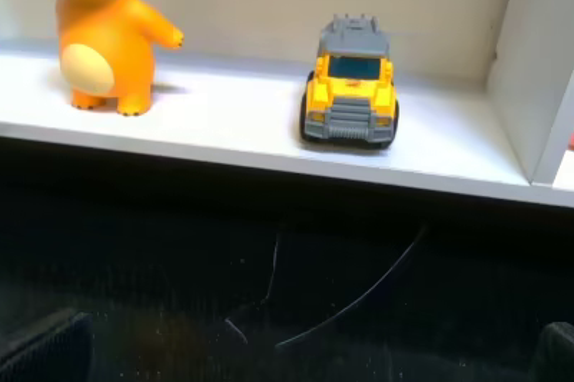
Let's figure out how wide the truck is. Round it.
Answer:
5 cm
Find the distance between the orange toy and the camera. Round it.
Answer:
31 cm
